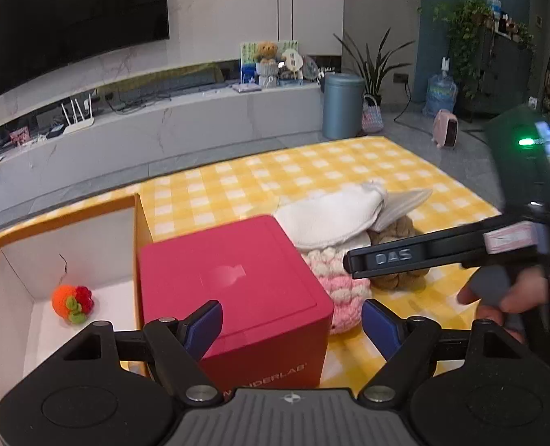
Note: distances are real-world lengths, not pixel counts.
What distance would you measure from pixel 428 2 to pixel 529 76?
1699mm

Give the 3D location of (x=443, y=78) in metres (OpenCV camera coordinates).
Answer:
(1.420, -1.266, 2.105)

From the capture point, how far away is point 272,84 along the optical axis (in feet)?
5.686

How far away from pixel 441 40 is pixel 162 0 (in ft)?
7.446

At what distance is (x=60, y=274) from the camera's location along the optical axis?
0.314 metres

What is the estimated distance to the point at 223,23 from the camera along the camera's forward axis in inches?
60.80

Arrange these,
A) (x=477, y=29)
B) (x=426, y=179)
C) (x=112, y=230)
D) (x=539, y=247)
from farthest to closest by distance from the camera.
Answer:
(x=477, y=29) → (x=426, y=179) → (x=112, y=230) → (x=539, y=247)

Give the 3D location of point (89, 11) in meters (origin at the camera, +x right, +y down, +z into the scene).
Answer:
(-1.036, -1.169, 1.127)

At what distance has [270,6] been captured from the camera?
1.566 meters

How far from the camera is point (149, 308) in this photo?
181 millimetres

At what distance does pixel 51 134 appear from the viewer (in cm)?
138.8

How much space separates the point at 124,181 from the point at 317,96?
4.043 feet

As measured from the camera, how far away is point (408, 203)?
34.1 centimetres

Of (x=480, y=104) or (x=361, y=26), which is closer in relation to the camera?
(x=361, y=26)

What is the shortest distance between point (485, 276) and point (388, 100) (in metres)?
2.508

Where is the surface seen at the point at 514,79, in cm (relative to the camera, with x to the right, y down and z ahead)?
(249.5, -156.2, 218.9)

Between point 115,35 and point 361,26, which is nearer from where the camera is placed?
point 115,35

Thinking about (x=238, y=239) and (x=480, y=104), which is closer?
(x=238, y=239)

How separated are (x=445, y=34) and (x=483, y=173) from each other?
153.5cm

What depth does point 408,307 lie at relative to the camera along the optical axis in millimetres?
306

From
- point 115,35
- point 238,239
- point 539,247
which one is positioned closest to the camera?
point 539,247

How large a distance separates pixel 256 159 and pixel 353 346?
443 mm

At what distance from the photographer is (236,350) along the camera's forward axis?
0.160 m
